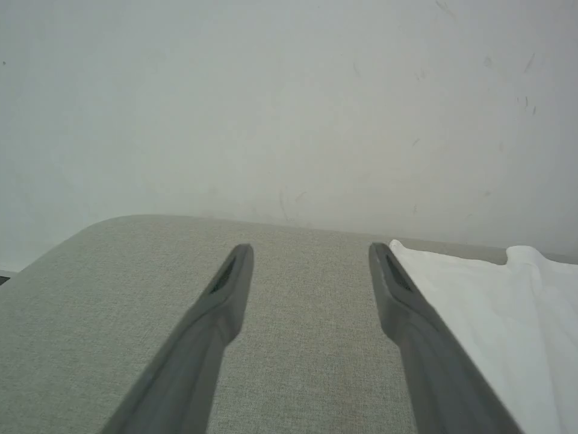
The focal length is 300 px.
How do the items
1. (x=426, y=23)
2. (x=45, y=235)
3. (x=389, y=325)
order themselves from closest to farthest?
(x=389, y=325)
(x=426, y=23)
(x=45, y=235)

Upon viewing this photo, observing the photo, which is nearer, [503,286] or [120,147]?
[503,286]

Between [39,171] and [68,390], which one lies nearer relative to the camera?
[68,390]

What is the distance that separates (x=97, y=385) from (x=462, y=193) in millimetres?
574

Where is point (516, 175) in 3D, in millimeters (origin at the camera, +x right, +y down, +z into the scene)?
(408, -74, 487)

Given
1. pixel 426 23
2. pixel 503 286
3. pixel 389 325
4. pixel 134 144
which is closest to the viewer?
pixel 389 325

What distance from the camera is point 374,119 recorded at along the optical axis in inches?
19.38

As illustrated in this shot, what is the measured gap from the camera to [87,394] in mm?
228

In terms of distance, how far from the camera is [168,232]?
1.474ft

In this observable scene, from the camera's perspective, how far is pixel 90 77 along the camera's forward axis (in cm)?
55.6

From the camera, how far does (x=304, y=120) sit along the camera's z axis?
0.518 metres

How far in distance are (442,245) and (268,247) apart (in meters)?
0.260

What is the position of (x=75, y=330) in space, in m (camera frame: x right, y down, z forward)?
(-0.191, 0.102, 0.284)

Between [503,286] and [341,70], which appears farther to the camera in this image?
[341,70]

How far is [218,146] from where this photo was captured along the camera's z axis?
1.885ft

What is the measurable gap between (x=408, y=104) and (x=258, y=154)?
28.1 cm

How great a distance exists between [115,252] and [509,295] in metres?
0.477

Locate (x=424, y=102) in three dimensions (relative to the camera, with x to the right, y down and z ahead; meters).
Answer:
(0.223, -0.189, 0.462)

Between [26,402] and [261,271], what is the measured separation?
21.4 cm

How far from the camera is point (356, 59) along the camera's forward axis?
1.490 feet

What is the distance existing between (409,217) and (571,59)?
358 millimetres

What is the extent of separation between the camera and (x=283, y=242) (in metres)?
0.421

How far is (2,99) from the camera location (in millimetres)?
609
